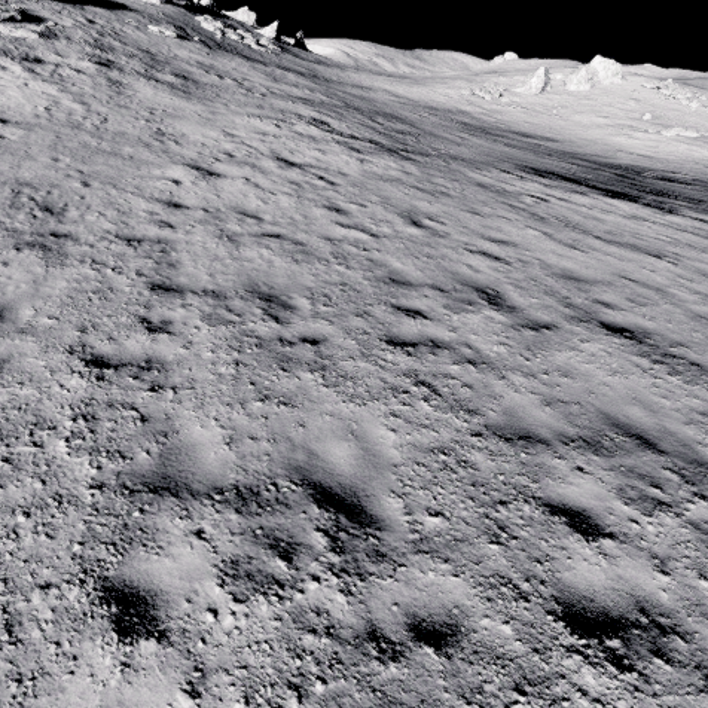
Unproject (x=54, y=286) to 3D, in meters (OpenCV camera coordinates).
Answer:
(-4.80, -1.09, 7.34)

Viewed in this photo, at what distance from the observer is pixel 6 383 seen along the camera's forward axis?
5.47m

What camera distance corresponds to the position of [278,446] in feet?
17.1

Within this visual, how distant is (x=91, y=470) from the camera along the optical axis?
4.65m

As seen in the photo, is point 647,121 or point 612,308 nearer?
point 612,308

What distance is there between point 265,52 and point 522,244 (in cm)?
4223

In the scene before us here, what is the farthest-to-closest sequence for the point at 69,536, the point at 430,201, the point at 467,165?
the point at 467,165, the point at 430,201, the point at 69,536

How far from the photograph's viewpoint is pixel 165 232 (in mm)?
9585

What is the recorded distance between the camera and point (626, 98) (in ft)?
145

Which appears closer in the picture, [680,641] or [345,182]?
[680,641]

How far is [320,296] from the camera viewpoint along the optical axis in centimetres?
817

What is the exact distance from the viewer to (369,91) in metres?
39.4

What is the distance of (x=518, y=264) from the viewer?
10653 millimetres

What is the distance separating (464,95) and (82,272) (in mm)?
45263

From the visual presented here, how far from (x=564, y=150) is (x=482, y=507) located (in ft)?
106

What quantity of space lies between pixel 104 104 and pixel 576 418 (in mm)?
20004

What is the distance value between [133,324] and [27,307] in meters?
1.63

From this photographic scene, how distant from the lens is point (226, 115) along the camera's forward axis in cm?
1969

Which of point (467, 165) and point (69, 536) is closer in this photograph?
point (69, 536)

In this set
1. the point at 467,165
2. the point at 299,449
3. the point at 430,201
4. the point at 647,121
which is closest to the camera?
the point at 299,449

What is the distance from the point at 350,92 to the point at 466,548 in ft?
126

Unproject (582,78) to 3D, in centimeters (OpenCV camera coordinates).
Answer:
(2194, -2670, 4528)

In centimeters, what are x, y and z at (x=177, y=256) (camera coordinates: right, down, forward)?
(-334, -186, 875)
